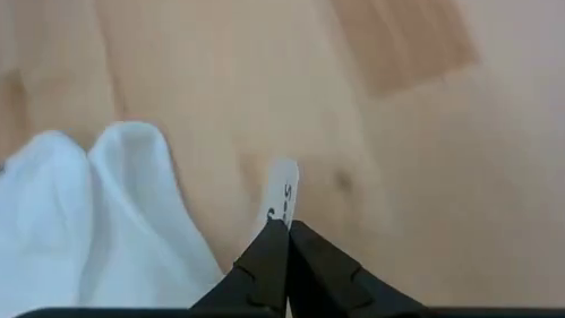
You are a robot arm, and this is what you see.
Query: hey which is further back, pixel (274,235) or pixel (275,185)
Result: Pixel (275,185).
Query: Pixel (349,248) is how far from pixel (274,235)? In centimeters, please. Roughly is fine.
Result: Roughly 4 centimetres.
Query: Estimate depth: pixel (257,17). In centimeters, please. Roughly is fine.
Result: Roughly 15 centimetres.
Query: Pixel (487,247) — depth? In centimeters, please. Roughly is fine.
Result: Roughly 12 centimetres.
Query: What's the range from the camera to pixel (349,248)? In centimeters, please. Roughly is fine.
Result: Roughly 13 centimetres.
